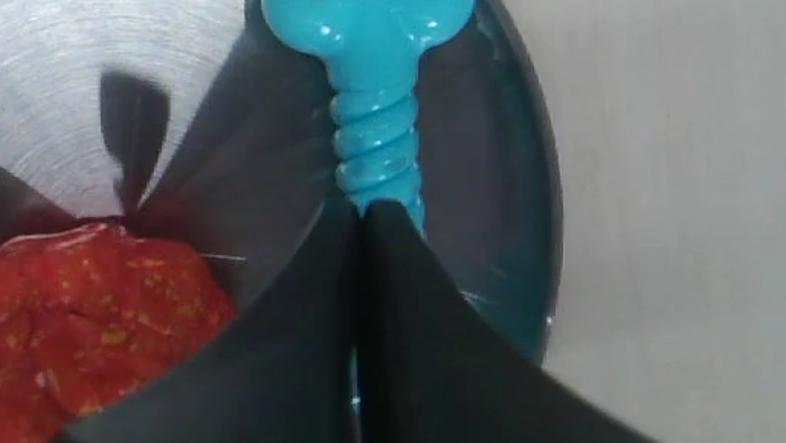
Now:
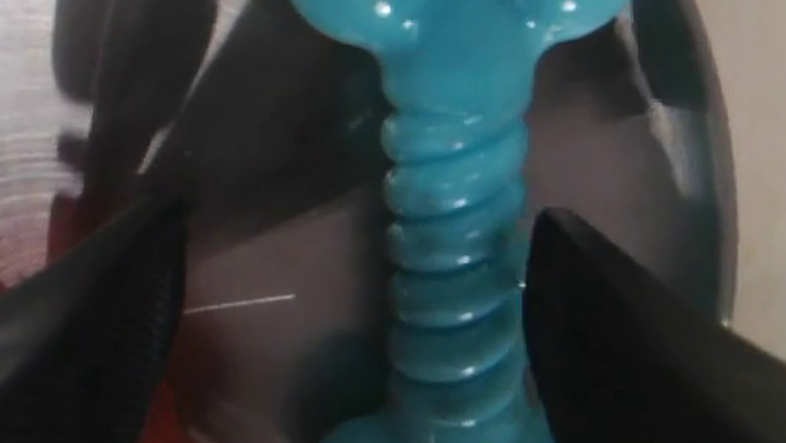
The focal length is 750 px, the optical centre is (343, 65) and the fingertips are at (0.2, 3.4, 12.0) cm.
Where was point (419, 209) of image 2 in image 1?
[354, 149]
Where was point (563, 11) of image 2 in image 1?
[429, 27]
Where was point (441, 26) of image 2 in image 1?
[358, 38]
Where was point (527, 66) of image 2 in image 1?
[412, 61]
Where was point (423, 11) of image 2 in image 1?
[347, 30]
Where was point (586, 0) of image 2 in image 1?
[441, 21]
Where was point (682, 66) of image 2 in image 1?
[514, 69]
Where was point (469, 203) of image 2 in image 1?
[383, 143]
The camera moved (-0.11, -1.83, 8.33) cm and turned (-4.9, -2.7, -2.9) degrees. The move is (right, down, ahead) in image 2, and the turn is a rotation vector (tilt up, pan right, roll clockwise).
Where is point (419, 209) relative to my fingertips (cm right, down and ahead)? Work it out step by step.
Same point in image 1: (354, 149)
Lens distortion: small
Without the rotation = (354, 149) rotated by (4.9, 2.7, 2.9) degrees = (387, 86)
Disparity in y = 86 - 209 = -123 px
Pixels from centre = 86 - 65 = 21 px
Depth = (focal length · move down - pixels from centre · move ahead) / disparity = (750 · (-1.83) - 21 · 8.33) / (-123) = (-1372.5 - 174.93) / (-123) = -1547.43 / (-123) = 12.6 cm
Right of the camera = (x - centre x) · depth / focal length = (419 - 343) · 12.6 / 750 = 1.3 cm
Down from the camera = (y - centre y) · depth / focal length = (209 - 65) · 12.6 / 750 = 2.4 cm
From the fingertips = (right, down, depth) - fingertips = (1.3, 2.4, 12.6) - (0.2, 3.4, 12.0) = (1.1, -1.0, 0.6) cm
Between the fingers? maybe
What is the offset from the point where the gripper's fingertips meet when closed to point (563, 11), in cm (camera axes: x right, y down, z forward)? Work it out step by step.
Same point in image 1: (429, 27)
Lens distortion: small
Without the rotation = (429, 27) rotated by (4.9, 2.7, 2.9) degrees = (469, -33)
Disparity in x = 469 - 563 = -94 px
Pixels from centre = 469 - 343 = 126 px
Depth = (focal length · move right - pixels from centre · move ahead) / disparity = (750 · (-0.11) - 126 · 8.33) / (-94) = (-82.5 - 1049.58) / (-94) = -1132.08 / (-94) = 12.0 cm
Right of the camera = (x - centre x) · depth / focal length = (563 - 343) · 12.0 / 750 = 3.5 cm
Down from the camera = (y - centre y) · depth / focal length = (11 - 65) · 12.0 / 750 = -0.9 cm
From the fingertips = (right, down, depth) - fingertips = (3.5, -0.9, 12.0) - (0.2, 3.4, 12.0) = (3.3, -4.3, 0.0) cm
Between the fingers? no
